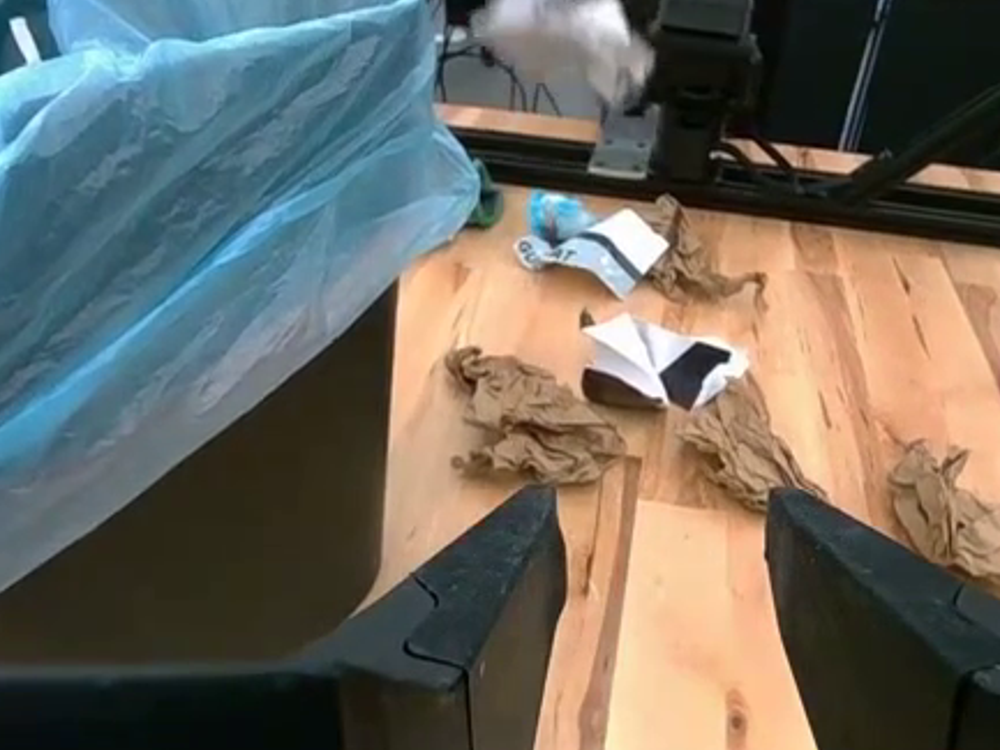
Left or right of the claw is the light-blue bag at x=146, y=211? left
